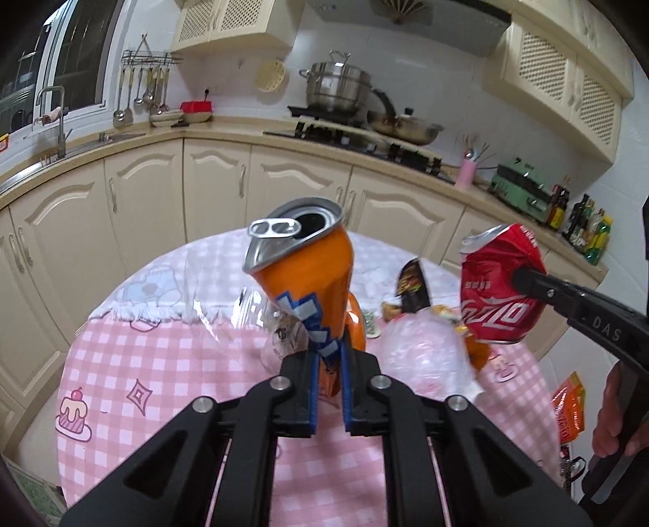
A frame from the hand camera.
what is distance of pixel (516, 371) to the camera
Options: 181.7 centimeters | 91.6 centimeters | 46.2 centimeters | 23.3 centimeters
23.3 centimeters
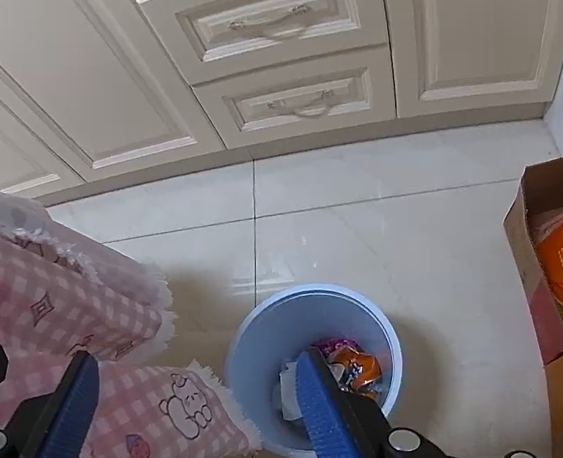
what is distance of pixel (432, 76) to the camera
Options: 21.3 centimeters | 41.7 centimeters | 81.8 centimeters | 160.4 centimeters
81.8 centimeters
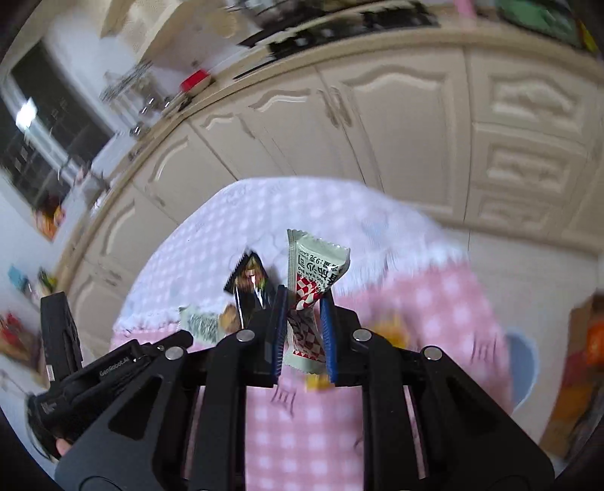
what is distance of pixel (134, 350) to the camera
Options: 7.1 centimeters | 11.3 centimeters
11.3 centimeters
